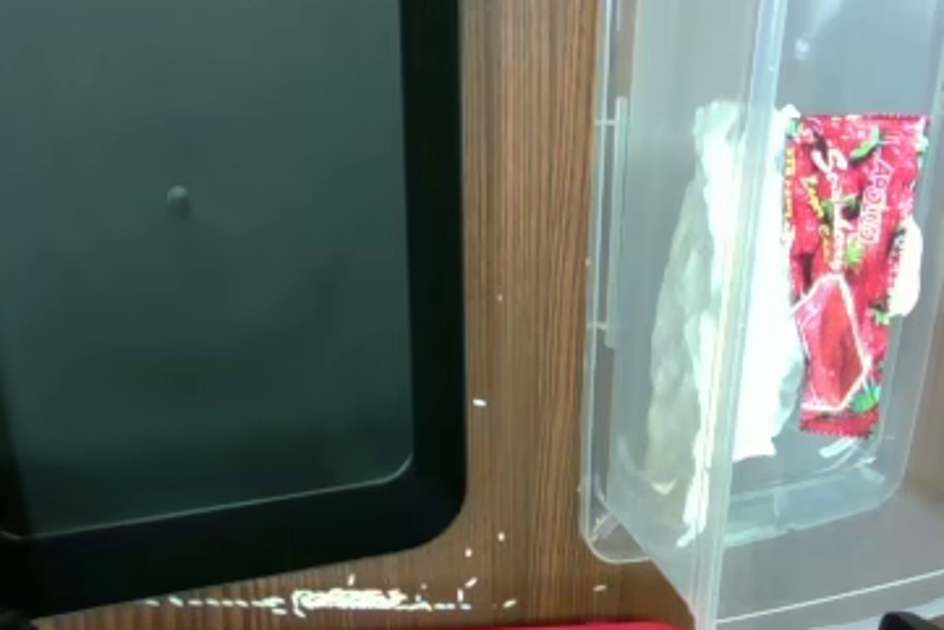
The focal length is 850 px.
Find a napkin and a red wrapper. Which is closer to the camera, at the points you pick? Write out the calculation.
Napkin: pixel (709, 330), depth ~ 29.4 cm
Red wrapper: pixel (840, 265), depth ~ 34.4 cm
Compare the depths: 29.4 < 34.4
Closer: napkin
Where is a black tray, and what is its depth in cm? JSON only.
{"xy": [150, 199], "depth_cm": 29.4}
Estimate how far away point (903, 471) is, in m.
0.442
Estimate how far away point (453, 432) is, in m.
0.361
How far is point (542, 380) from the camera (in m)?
0.370
